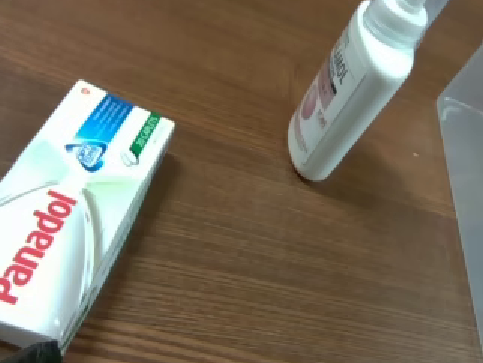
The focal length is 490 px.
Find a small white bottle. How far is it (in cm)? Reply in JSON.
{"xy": [368, 65], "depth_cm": 23.4}
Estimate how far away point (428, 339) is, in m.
0.273
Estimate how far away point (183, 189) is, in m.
0.259
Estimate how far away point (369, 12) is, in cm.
23.4
